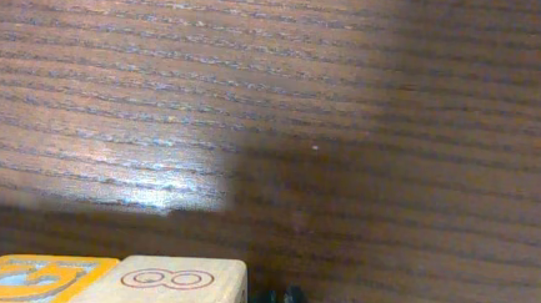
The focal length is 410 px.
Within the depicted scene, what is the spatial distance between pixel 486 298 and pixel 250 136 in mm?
68

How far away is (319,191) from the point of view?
0.10 metres

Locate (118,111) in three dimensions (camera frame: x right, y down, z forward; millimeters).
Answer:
(-36, -9, 96)

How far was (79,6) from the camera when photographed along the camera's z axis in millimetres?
96

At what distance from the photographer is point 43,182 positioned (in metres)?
0.10

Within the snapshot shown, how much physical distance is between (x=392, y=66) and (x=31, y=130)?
8.7 cm

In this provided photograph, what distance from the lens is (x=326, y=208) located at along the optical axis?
0.10 meters

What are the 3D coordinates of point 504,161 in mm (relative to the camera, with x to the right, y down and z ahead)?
(54, 2, 92)

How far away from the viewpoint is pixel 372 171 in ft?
0.31

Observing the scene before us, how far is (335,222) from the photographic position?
9.5 centimetres

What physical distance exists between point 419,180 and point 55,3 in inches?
3.71

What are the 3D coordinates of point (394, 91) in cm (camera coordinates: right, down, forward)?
(2.8, -1.4, 9.3)

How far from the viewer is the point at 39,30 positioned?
3.81 inches

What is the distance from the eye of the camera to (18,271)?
87mm

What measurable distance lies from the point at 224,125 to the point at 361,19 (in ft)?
0.13

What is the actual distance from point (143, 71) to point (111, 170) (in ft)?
0.08

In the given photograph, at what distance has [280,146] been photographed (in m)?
0.10

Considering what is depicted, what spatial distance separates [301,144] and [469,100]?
3.9cm
